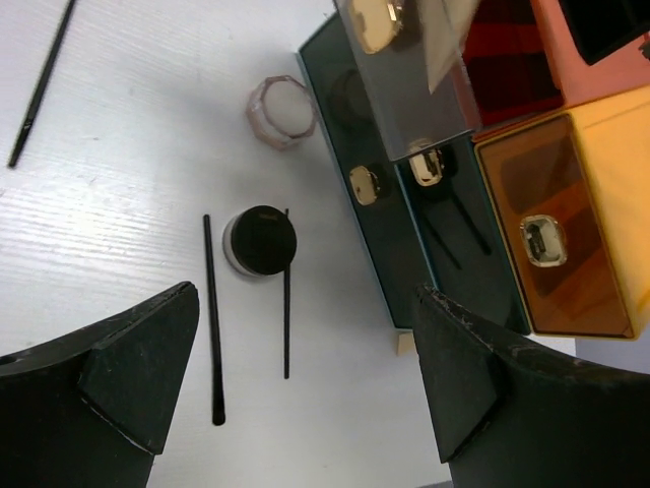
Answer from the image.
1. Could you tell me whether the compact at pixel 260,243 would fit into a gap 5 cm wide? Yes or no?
no
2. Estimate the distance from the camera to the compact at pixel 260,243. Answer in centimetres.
34.6 cm
